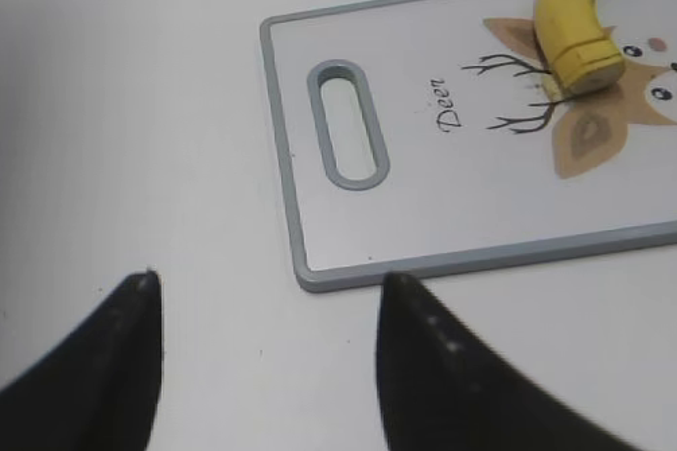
* **forward TCP travel left to the cutting board at 487,174 (centimetres):** 26.0
* **the banana at 586,62 range from camera (centimetres):** 40.0
* **lateral correction for the cutting board at 487,174:** right
* **L/R offset from the fingertips to the banana at 586,62 (centimetres; positive means left):** -19.3
